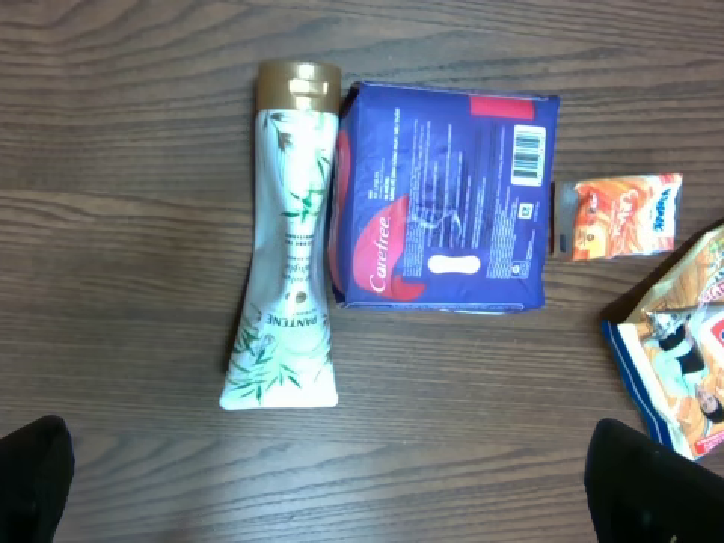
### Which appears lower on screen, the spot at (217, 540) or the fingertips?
The spot at (217, 540).

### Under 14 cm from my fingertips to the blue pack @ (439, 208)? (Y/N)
N.

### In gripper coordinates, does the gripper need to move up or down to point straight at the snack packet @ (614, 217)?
Down.

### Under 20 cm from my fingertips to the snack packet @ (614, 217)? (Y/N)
N.

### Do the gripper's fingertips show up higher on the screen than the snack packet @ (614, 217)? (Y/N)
N.

